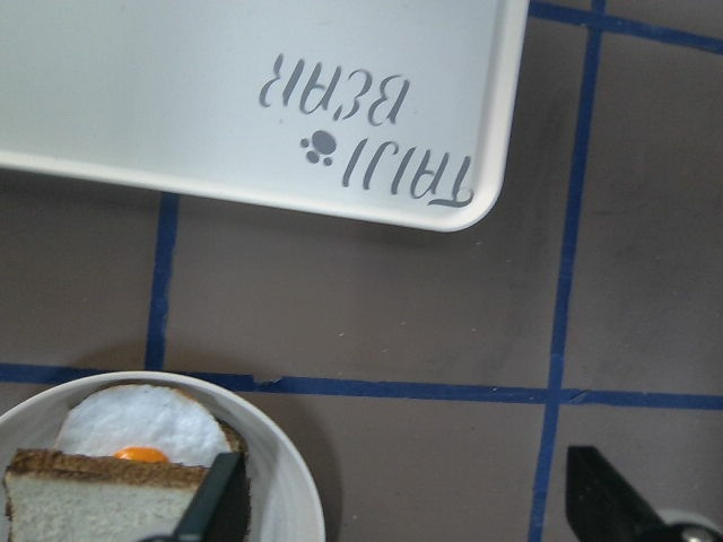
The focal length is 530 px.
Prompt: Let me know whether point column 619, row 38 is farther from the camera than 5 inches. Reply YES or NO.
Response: YES

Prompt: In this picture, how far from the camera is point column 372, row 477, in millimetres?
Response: 320 millimetres

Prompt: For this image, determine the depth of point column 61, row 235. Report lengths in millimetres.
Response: 280 millimetres

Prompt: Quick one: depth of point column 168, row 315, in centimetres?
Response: 29.3 centimetres

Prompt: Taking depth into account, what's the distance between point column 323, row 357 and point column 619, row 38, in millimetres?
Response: 274 millimetres

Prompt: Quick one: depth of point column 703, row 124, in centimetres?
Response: 34.8 centimetres

